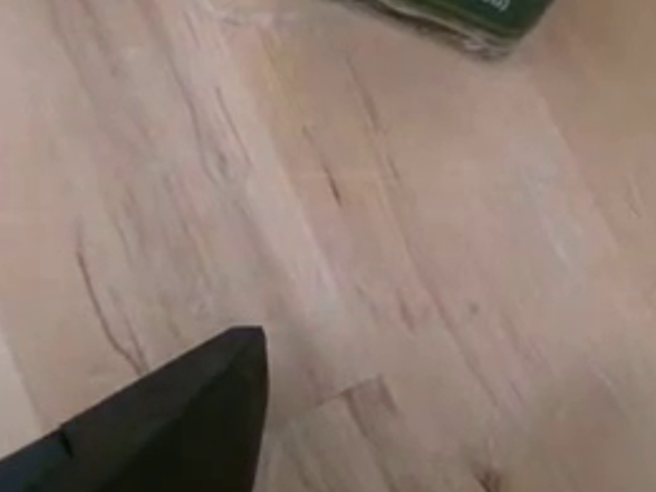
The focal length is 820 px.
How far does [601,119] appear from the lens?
133 millimetres

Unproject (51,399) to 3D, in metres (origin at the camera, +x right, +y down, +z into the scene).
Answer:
(-0.036, 0.020, 0.114)

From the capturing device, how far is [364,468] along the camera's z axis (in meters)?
0.12

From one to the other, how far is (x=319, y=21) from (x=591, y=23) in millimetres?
47

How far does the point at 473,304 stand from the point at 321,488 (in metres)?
0.04

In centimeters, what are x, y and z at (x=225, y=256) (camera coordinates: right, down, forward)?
(-1.4, 0.1, 12.1)

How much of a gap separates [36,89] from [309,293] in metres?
0.05

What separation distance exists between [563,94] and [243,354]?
0.238ft

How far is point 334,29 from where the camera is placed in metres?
0.13

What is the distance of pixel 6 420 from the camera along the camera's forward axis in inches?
4.43

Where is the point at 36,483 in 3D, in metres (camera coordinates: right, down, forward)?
(-0.022, 0.018, 0.067)

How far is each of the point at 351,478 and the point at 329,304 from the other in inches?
0.97

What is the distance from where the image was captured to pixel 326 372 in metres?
0.12

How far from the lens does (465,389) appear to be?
0.394ft

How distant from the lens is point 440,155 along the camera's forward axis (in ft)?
0.42

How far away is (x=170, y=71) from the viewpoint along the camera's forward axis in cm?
12.6

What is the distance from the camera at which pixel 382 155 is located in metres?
0.13
